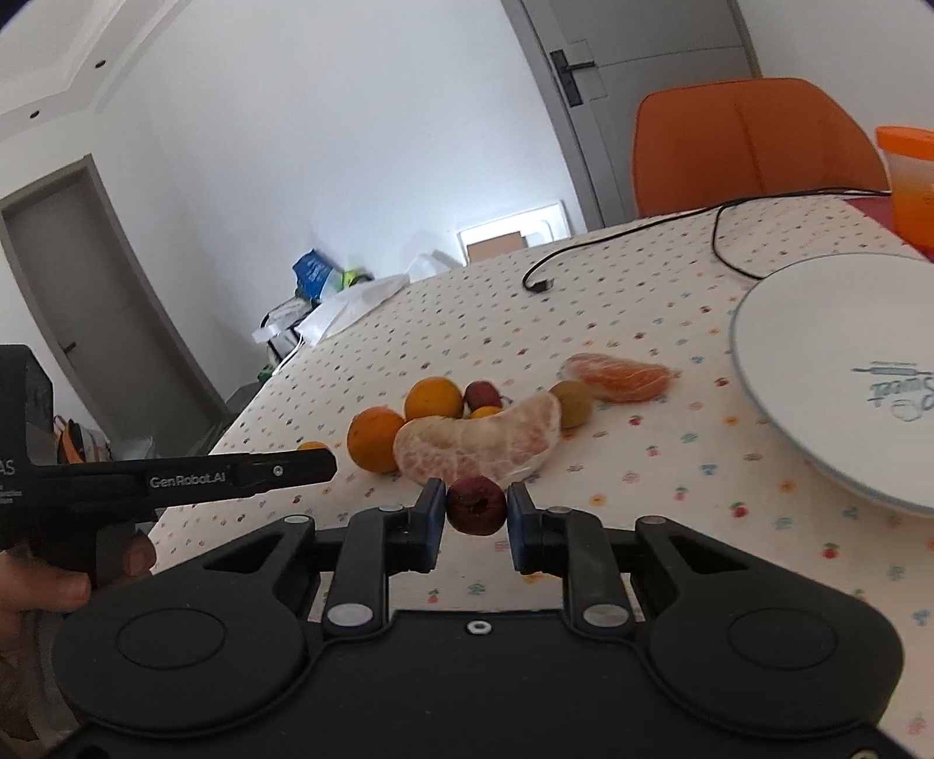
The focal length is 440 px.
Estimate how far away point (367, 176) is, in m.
1.711
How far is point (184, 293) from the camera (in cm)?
229.7
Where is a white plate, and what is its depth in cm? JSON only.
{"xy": [829, 374], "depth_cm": 17.8}
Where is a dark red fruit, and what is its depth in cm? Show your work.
Position in the image: (476, 505)
Endpoints: (476, 476), (476, 535)
Span in pixels = 535 − 476 = 59 px
Physical span ≈ 1.7 cm
Depth = focal length × physical span / span in pixels = 440 × 1.7 / 59 = 12.7 cm
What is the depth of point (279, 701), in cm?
3.7
